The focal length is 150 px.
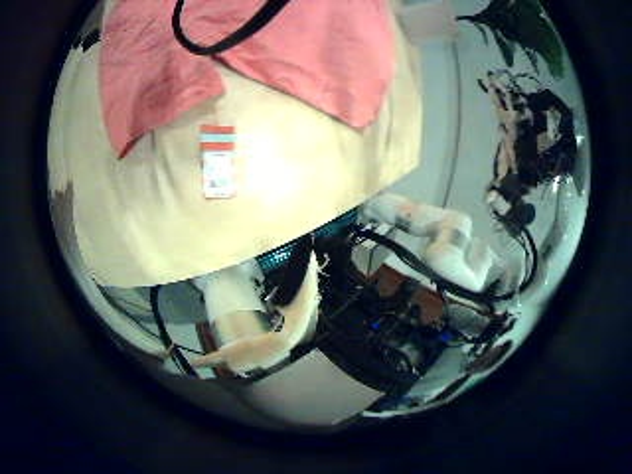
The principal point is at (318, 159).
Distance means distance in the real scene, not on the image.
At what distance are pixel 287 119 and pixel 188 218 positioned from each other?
193mm

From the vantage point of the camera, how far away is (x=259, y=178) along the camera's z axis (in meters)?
0.201

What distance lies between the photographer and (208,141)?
15.0cm

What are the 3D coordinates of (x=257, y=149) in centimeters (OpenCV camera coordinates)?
(-8.1, -1.5, 19.2)

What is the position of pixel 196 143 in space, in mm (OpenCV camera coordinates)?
(-142, -20, 143)

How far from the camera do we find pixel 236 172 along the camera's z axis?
179 millimetres

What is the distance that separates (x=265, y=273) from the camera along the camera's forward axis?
0.287 metres

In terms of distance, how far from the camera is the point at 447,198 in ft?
2.893

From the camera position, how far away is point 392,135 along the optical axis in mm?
411

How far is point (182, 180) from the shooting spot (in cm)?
13.7

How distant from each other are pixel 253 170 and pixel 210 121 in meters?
0.085

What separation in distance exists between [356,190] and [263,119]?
0.261m

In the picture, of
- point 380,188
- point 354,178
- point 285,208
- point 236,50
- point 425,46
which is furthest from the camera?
point 425,46

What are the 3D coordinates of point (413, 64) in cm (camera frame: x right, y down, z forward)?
(37.6, -37.8, 45.8)

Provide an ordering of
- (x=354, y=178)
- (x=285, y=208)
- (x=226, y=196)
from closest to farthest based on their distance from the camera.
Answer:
1. (x=226, y=196)
2. (x=285, y=208)
3. (x=354, y=178)

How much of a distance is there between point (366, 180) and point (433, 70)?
1.035 meters

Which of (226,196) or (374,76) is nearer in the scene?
(226,196)

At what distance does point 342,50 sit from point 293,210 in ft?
1.010

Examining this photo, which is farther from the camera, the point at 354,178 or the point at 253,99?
the point at 354,178

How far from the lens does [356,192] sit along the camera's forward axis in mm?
349

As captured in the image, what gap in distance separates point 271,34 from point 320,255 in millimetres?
471

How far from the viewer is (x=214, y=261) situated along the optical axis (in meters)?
0.170

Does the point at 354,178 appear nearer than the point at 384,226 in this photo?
Yes
